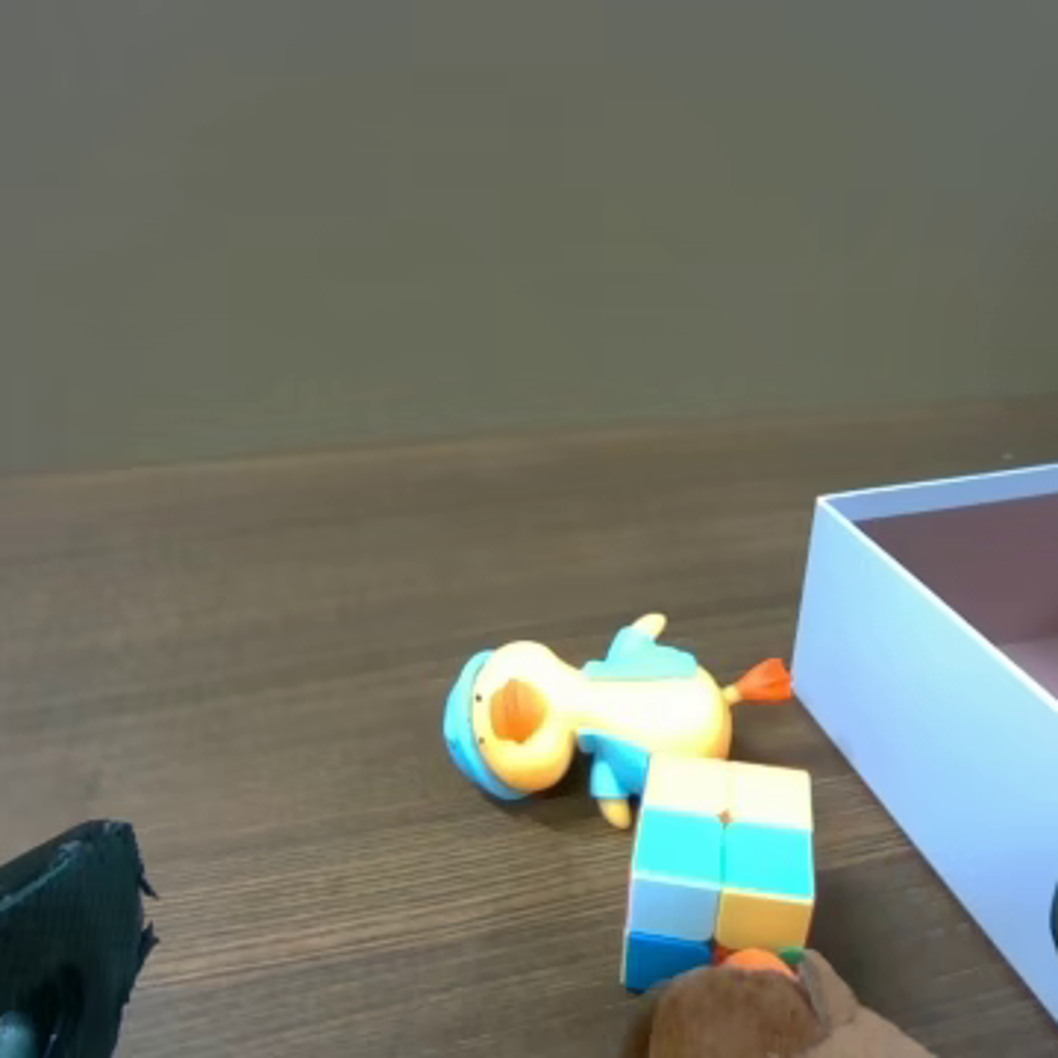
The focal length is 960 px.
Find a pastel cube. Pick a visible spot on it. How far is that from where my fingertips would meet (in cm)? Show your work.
Where the fingertips would meet: at (595, 869), depth ≈ 9.5 cm
Pastel cube: at (712, 865), depth ≈ 25.8 cm
Forward = object depth − fingertip depth = 25.8 − 9.5 = 16.3 cm
Right of the fingertips ≈ 3.0 cm
Down from the fingertips ≈ 5.7 cm
Distance = √(forward² + right² + down²) = √(16.3² + 3.0² + 5.7²) = 17.5 cm
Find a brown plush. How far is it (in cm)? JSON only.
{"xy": [774, 1012], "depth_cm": 20.5}
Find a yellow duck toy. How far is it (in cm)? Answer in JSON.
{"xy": [556, 715], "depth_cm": 32.4}
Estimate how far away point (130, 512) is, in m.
0.530
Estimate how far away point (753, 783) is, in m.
0.288
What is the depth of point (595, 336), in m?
0.622
